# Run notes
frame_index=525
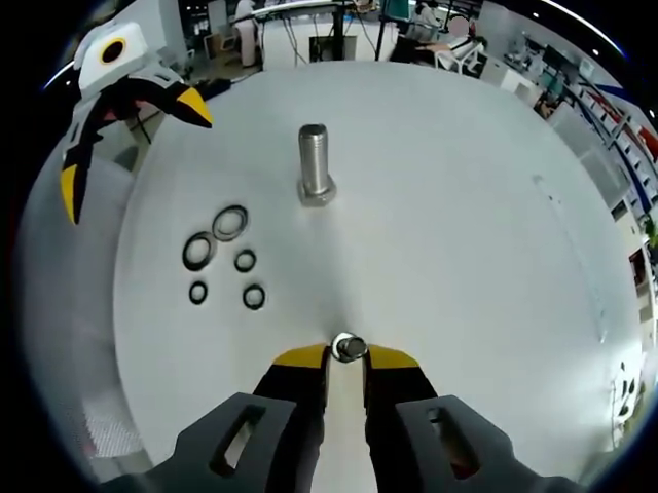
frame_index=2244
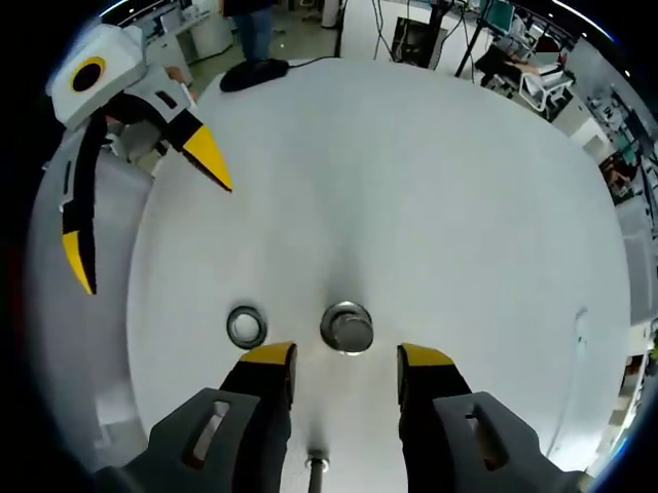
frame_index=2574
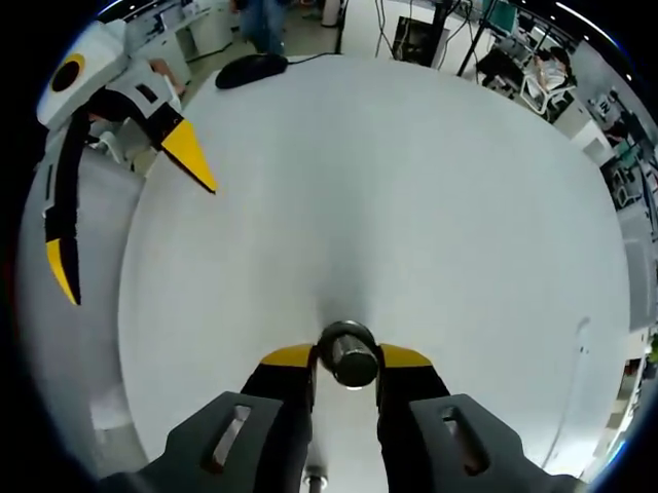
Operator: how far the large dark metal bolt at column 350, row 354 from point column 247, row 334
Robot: The distance separating the large dark metal bolt at column 350, row 354 and point column 247, row 334 is roughly 9.4cm.
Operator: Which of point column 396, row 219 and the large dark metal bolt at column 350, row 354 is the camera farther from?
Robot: Between the large dark metal bolt at column 350, row 354 and point column 396, row 219, the one that lies farther from the camera is point column 396, row 219.
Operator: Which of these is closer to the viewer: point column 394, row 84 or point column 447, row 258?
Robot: Out of point column 394, row 84 and point column 447, row 258, closest to the camera is point column 447, row 258.
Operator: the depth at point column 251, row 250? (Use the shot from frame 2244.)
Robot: Point column 251, row 250 sits 17.6cm from the camera.
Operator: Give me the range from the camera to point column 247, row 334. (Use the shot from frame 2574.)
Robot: Measured from the camera, point column 247, row 334 is 14.0cm away.
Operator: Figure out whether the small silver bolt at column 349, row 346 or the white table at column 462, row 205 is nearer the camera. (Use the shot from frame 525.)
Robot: When the white table at column 462, row 205 and the small silver bolt at column 349, row 346 are compared by distance to the camera, the closer is the small silver bolt.
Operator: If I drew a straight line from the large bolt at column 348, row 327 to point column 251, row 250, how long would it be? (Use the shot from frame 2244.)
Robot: Measured point to point, the large bolt at column 348, row 327 and point column 251, row 250 are 11.7cm apart.
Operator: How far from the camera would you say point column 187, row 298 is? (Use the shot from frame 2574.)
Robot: From the lens, point column 187, row 298 is about 14.4cm away.
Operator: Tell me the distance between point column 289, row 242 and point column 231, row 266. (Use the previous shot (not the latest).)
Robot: The actual distance between point column 289, row 242 and point column 231, row 266 is close to 5.5cm.
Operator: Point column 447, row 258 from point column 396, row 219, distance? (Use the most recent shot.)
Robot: Taking depth into account, point column 447, row 258 and point column 396, row 219 are 5.3cm apart.
